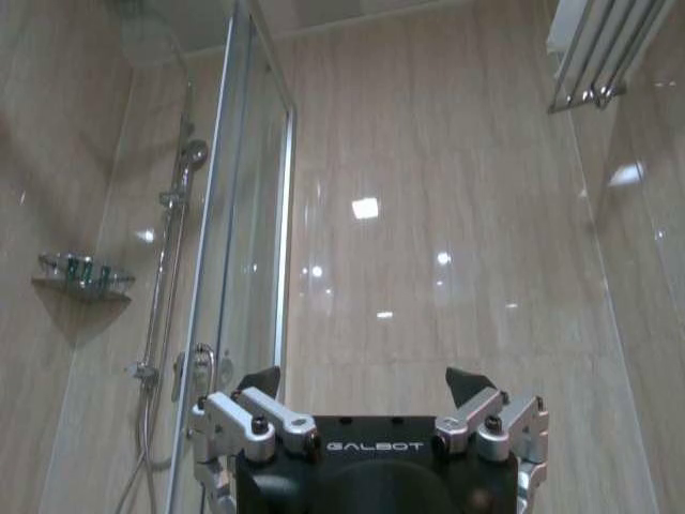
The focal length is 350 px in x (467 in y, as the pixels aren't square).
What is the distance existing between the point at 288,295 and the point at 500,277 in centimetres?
75.5

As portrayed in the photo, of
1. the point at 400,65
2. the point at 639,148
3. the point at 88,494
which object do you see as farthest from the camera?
the point at 400,65

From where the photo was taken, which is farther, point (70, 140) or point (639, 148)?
point (70, 140)

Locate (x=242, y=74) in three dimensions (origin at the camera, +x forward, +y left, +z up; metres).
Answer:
(1.091, 0.319, 0.449)

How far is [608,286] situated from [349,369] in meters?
0.88

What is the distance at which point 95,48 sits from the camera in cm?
156.7

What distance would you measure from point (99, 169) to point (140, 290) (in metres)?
0.49

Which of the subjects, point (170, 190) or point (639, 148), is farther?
point (170, 190)

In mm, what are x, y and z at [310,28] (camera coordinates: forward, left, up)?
(1629, 155, 833)

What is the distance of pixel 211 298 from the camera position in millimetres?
890

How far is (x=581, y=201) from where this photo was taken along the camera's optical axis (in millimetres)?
1219

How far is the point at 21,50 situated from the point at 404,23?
1.49 meters

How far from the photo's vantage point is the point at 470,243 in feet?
4.09

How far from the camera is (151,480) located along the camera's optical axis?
3.929ft

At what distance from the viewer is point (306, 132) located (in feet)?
4.91

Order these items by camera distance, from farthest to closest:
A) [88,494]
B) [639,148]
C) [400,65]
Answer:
[400,65] > [88,494] > [639,148]

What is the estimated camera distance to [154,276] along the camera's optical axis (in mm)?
1428

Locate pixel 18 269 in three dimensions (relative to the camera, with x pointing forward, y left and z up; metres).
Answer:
(1.210, 1.131, -0.011)

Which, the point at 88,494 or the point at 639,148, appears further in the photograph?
the point at 88,494

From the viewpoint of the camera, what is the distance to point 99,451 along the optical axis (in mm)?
1256

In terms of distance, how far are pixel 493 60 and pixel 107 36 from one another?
69.21 inches

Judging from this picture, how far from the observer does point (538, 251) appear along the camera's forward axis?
3.939ft

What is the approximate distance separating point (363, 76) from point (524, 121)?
26.62 inches
